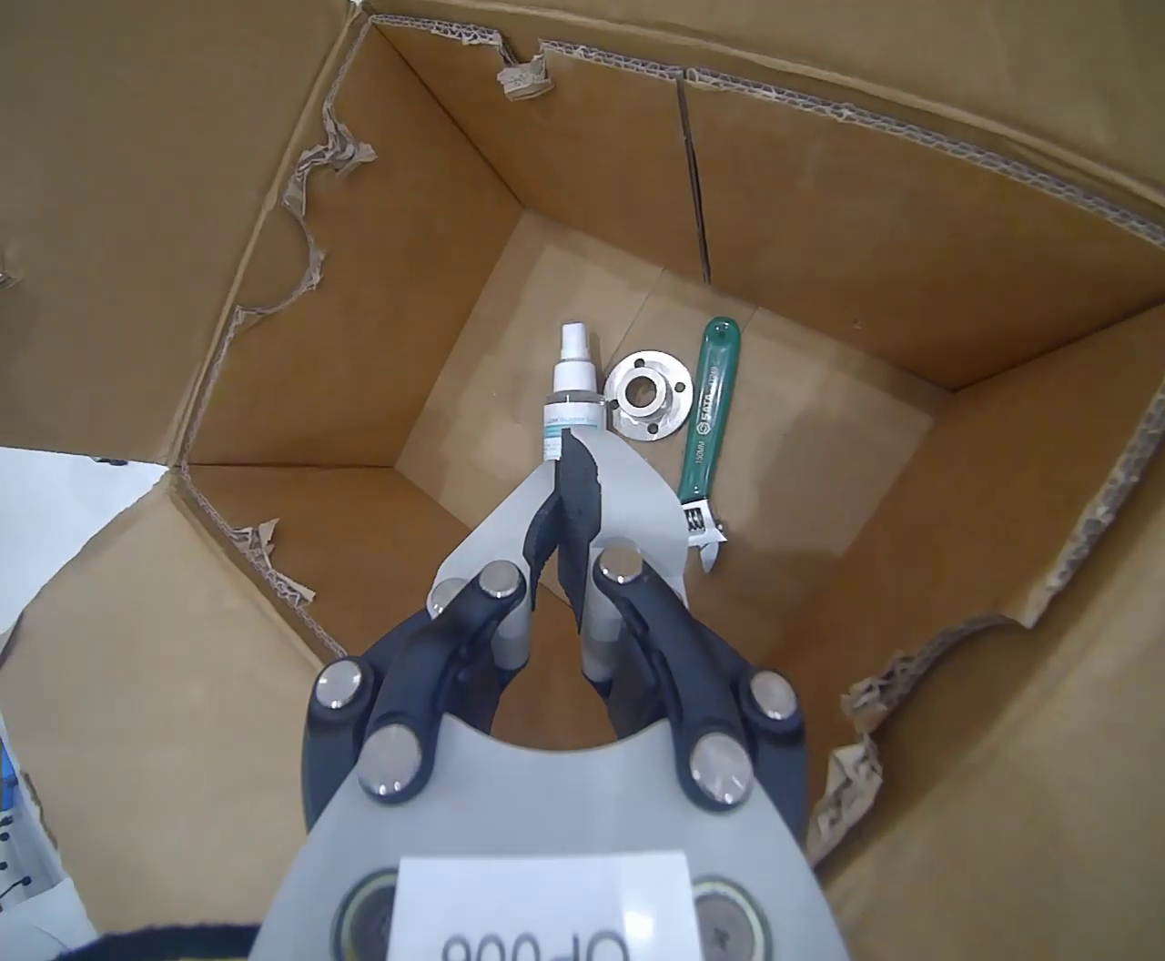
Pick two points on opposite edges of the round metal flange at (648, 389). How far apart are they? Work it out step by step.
Real span ≈ 5.6 cm
Edge pixels: (639, 351), (660, 439)
Span in the image = √((660 − 639)² + (439 − 351)²) = 90 px
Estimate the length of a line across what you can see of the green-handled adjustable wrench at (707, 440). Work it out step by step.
Real span ≈ 13.5 cm
Edge pixels: (699, 550), (717, 317)
Span in the image = √((717 − 699)² + (550 − 317)²) = 234 px
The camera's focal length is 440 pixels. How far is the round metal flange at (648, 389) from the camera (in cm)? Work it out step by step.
Depth = focal length × real span / span in the image = 440 × 5.6 / 90 = 27.4 cm
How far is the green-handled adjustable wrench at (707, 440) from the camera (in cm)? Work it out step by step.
Depth = focal length × real span / span in the image = 440 × 13.5 / 234 = 25.4 cm
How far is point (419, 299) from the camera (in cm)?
28.6
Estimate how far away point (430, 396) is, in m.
0.34
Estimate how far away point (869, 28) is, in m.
0.09
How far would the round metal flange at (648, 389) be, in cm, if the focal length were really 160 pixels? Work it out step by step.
Depth = focal length × real span / span in the image = 160 × 5.6 / 90 = 10.0 cm
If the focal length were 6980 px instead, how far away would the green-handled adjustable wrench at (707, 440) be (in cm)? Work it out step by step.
Depth = focal length × real span / span in the image = 6980 × 13.5 / 234 = 402.7 cm
